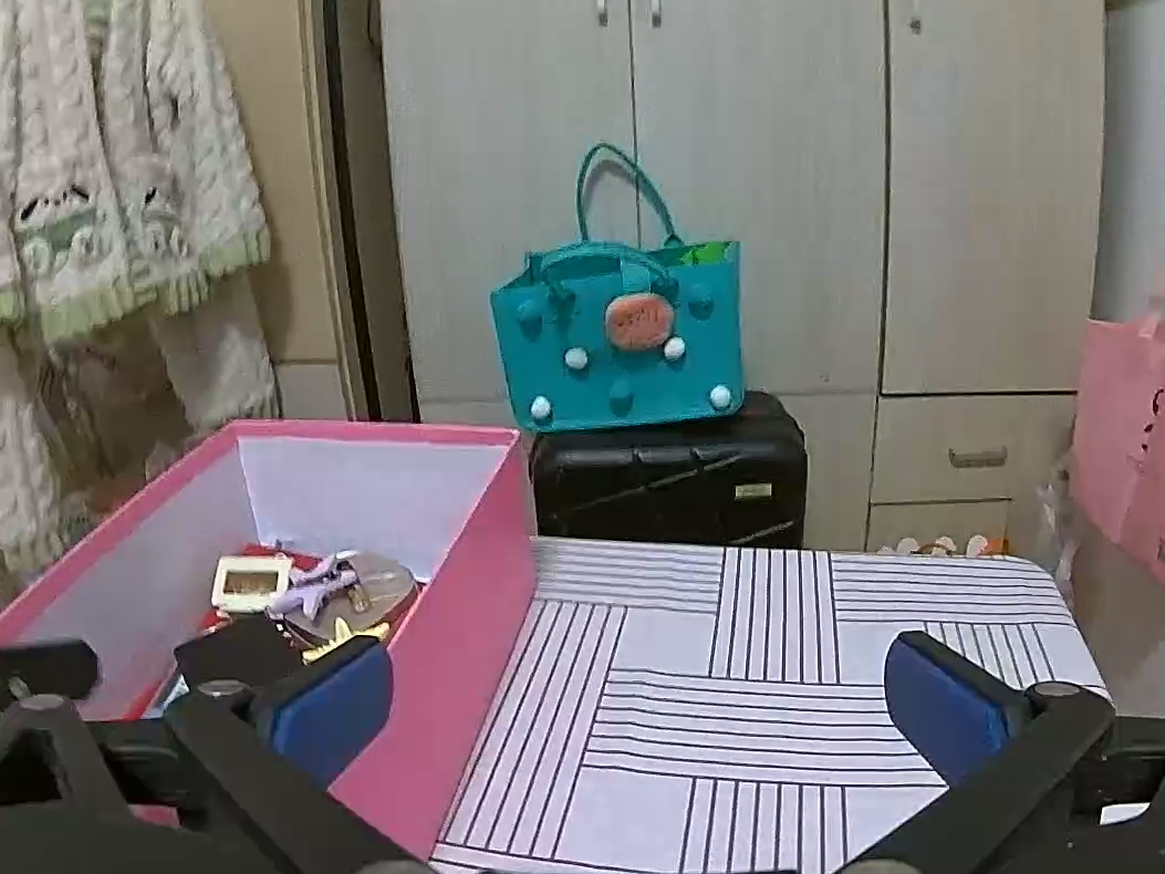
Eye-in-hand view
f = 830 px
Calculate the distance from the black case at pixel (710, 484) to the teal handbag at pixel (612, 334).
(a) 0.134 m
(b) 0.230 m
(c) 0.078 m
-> (b) 0.230 m
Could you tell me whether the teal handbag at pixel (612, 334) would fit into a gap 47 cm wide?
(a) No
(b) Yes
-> (b) Yes
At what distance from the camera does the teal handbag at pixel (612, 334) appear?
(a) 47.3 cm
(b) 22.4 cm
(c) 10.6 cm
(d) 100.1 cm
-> (d) 100.1 cm
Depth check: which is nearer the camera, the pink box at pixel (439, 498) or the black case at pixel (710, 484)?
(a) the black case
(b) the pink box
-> (b) the pink box
